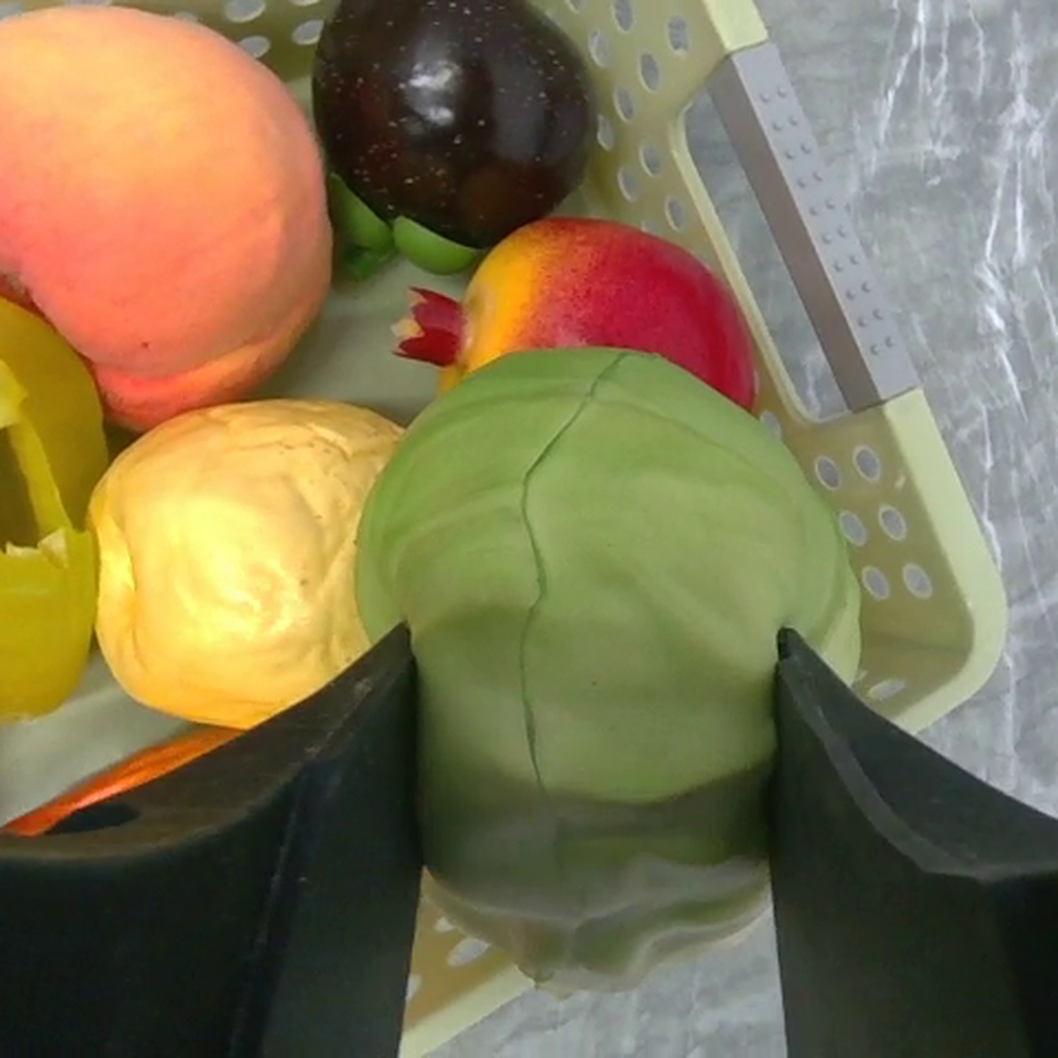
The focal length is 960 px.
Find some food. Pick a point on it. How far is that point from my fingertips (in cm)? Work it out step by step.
Where the fingertips would meet: pixel (603, 645), depth ≈ 14.9 cm
Food: pixel (113, 166), depth ≈ 16.5 cm
Ahead = object depth − fingertip depth = 16.5 − 14.9 = 1.6 cm
Right of the fingertips ≈ -8.6 cm
Down from the fingertips ≈ -8.1 cm
Straight-line distance = √(ahead² + right² + down²) = √(1.6² + (-8.6)² + (-8.1)²) = 11.9 cm
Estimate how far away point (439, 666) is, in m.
0.114
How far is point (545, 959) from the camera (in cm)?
12.0
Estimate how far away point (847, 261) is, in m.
0.200
